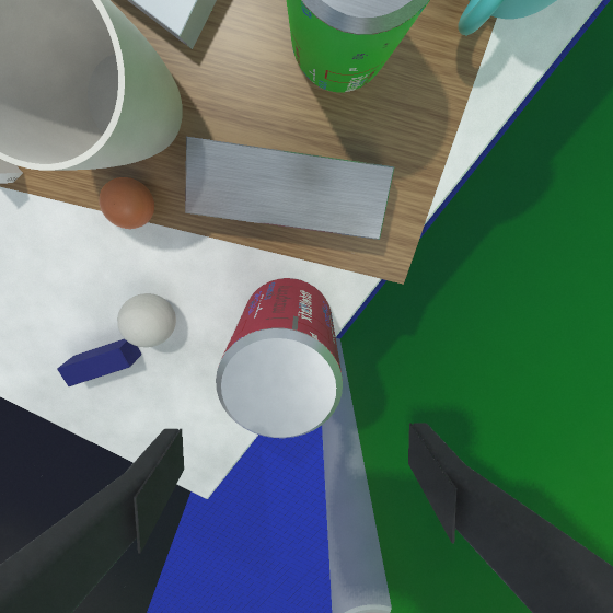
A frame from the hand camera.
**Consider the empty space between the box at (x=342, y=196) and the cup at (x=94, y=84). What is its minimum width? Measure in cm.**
1.1 centimetres

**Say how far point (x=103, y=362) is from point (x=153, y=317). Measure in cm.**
7.0 centimetres

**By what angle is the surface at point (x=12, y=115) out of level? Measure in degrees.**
87°

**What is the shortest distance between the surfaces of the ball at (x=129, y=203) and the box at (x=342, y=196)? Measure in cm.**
2.8 centimetres

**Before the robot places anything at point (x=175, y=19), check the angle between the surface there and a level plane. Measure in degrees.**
0°

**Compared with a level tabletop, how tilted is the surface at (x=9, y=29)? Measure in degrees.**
87°

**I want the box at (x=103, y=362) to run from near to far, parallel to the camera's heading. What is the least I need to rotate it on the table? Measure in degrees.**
70°

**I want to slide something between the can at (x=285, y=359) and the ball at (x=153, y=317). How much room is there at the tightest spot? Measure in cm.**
5.2 centimetres

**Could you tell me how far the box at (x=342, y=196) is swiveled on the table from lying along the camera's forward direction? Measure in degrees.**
83°

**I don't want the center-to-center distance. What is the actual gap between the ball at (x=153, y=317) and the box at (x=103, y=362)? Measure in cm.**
1.3 centimetres

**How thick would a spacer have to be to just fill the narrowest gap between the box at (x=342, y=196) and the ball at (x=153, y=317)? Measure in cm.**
7.4 centimetres

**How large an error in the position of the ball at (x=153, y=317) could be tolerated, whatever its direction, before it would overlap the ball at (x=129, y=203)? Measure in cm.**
5.0 centimetres

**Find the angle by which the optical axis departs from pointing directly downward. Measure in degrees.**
20°

